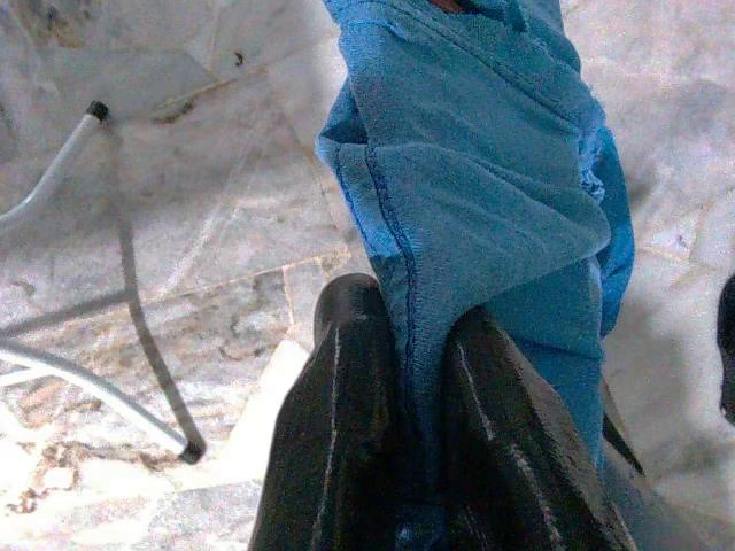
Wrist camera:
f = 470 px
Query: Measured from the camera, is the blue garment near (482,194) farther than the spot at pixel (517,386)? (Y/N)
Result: Y
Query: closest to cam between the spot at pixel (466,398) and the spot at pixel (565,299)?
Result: spot at pixel (466,398)
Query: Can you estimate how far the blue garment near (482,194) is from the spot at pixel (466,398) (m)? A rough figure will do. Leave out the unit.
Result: 0.05
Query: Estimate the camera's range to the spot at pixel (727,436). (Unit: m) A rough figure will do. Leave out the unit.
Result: 0.63
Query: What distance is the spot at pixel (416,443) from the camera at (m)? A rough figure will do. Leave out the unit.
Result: 0.07
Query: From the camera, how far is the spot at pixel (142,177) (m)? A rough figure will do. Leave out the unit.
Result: 0.78
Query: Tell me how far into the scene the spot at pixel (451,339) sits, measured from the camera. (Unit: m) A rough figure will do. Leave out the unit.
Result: 0.07
